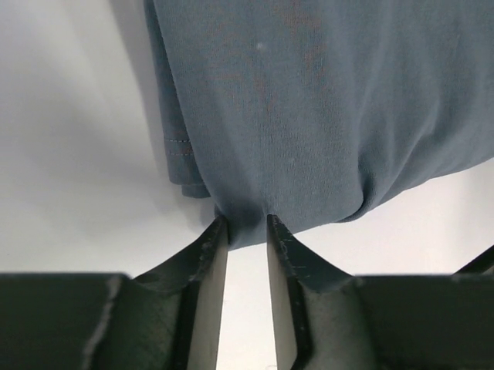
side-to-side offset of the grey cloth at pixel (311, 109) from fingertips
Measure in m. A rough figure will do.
0.03 m to the right
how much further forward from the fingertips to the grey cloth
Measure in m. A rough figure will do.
Around 0.03 m
